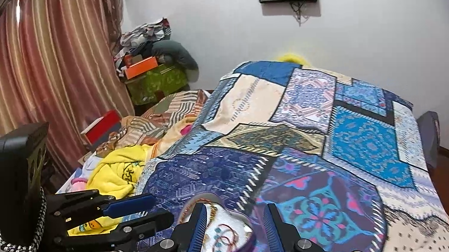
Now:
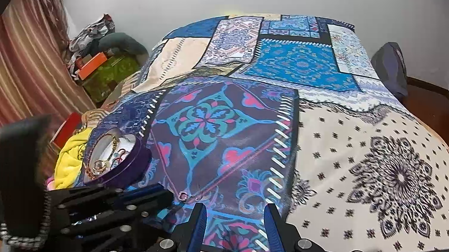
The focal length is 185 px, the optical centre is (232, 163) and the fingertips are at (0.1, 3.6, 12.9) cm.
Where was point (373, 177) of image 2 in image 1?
out of view
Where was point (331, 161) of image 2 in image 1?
out of view
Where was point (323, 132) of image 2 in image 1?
[399, 246]
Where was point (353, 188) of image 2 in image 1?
out of view
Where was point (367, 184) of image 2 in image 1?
out of view
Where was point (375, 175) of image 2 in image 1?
out of view
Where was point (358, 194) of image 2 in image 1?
out of view
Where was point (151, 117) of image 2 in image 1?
[255, 191]
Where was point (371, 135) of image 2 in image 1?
[424, 251]
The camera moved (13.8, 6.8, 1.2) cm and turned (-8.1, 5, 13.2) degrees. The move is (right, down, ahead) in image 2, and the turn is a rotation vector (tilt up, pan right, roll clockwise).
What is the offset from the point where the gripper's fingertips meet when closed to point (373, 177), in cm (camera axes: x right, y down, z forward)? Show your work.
Same point in image 1: out of view, so can't triangulate
Depth by eye: about 11.5 cm
Right of the camera: about 11.1 cm
Down from the camera: about 1.1 cm
From the fingertips = (right, down, depth) - fingertips = (11.1, 1.1, 11.5) - (0.1, 3.6, 12.9) = (11.0, -2.5, -1.4) cm
Between the fingers? no
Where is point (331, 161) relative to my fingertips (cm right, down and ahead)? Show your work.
Same point in image 1: out of view, so can't triangulate
Depth by eye: about 15.7 cm
Right of the camera: about 9.3 cm
Down from the camera: about -0.2 cm
From the fingertips = (right, down, depth) - fingertips = (9.3, -0.2, 15.7) - (0.1, 3.6, 12.9) = (9.2, -3.8, 2.8) cm
Between the fingers? no
